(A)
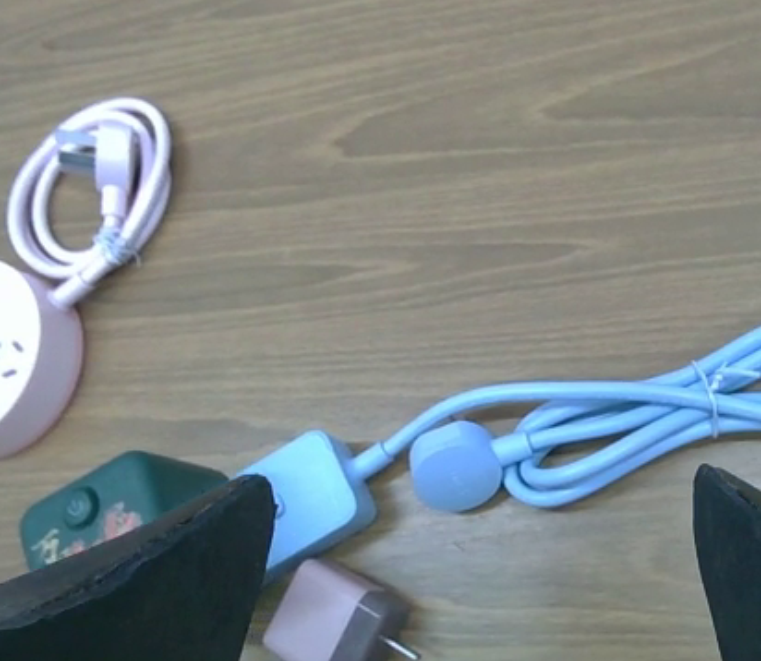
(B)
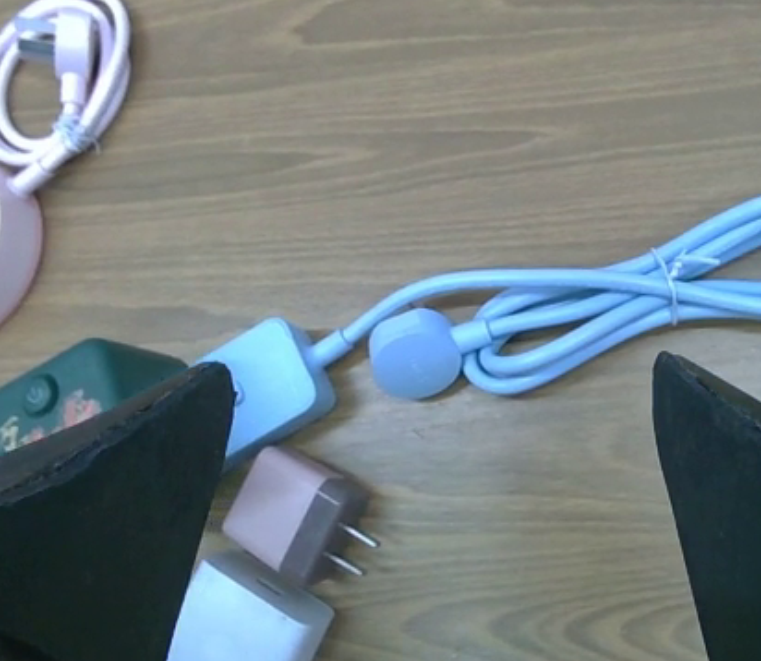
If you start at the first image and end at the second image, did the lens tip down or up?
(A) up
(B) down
B

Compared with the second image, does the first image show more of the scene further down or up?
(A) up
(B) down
A

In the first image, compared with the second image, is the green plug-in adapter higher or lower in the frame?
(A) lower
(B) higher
A

